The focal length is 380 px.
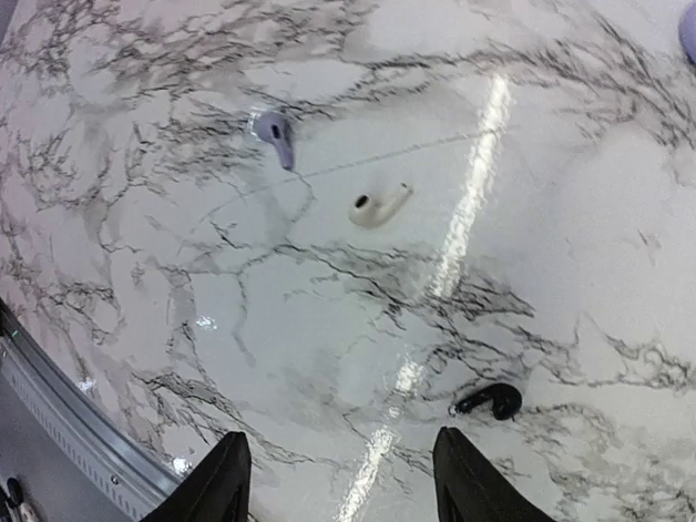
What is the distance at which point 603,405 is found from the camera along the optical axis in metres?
0.150

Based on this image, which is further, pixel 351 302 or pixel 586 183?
pixel 351 302

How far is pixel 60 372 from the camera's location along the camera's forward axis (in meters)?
0.306

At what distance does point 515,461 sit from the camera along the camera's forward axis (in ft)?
0.542

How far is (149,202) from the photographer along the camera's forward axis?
240mm

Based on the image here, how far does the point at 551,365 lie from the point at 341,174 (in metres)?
0.139

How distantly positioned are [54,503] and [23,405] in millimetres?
170

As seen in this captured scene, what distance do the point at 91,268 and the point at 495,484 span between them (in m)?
0.322

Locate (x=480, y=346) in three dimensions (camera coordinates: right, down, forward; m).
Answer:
(0.063, 0.040, 0.171)

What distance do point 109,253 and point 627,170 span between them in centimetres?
34.0

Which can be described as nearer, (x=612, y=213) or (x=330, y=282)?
(x=612, y=213)

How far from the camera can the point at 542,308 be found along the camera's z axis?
0.525 ft

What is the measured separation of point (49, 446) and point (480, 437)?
0.508 metres

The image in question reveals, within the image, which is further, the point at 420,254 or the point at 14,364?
the point at 14,364

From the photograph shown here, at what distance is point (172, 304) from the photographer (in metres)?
0.236

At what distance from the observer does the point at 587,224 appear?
151 millimetres

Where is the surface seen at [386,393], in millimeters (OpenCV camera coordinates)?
(20, 68, 188)

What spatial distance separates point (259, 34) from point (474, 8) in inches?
5.05

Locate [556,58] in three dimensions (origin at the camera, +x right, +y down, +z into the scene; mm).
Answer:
(102, -98, 149)

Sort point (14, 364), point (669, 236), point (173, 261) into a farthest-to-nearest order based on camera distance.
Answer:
point (14, 364) > point (173, 261) > point (669, 236)

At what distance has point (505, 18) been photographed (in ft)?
0.511

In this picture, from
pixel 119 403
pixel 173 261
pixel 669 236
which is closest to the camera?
pixel 669 236

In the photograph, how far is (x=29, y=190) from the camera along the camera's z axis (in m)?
0.316
